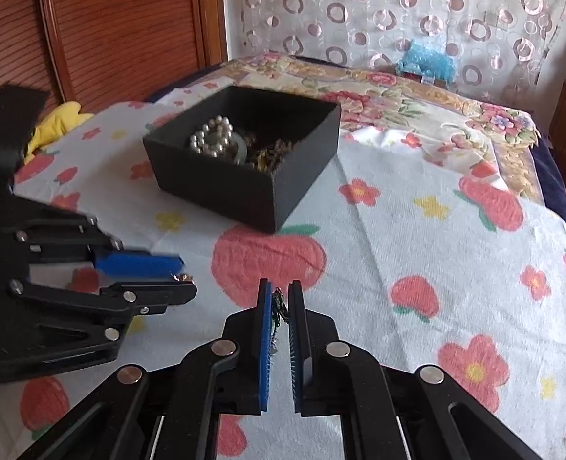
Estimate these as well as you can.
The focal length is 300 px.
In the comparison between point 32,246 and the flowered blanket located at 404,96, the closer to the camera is point 32,246.
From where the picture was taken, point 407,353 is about 157 mm away.
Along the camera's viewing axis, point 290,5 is 1657 mm out.
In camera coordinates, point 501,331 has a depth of 157 mm.
